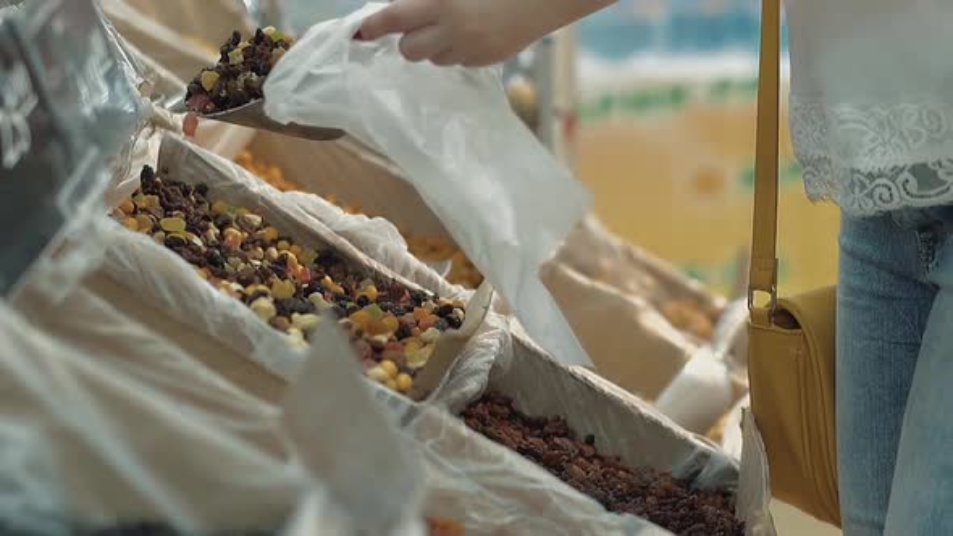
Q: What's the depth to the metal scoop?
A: 1.90 meters
